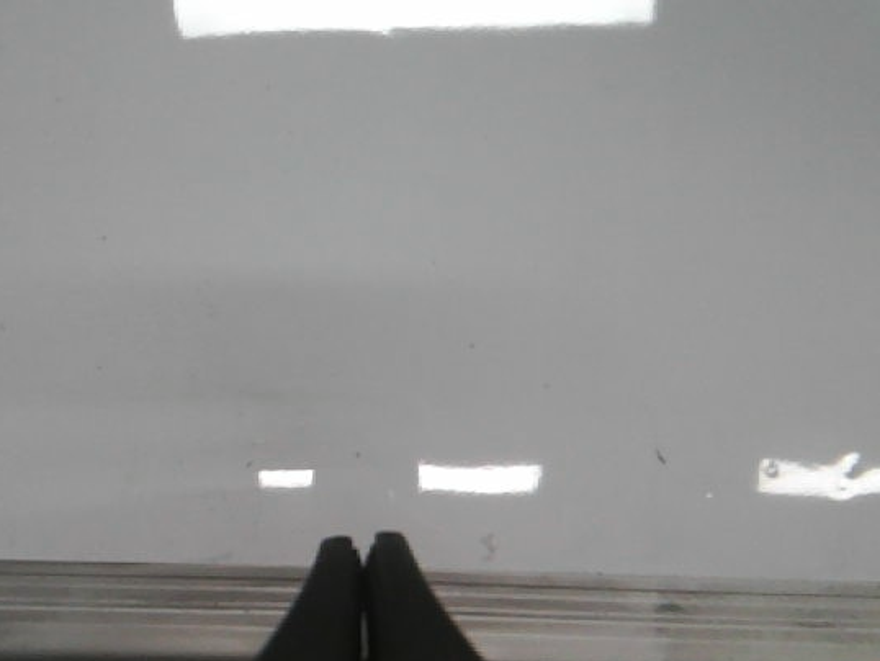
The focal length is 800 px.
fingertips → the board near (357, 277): 7 cm
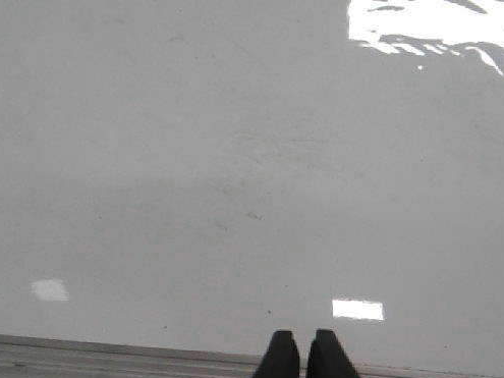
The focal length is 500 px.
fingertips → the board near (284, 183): 8 cm
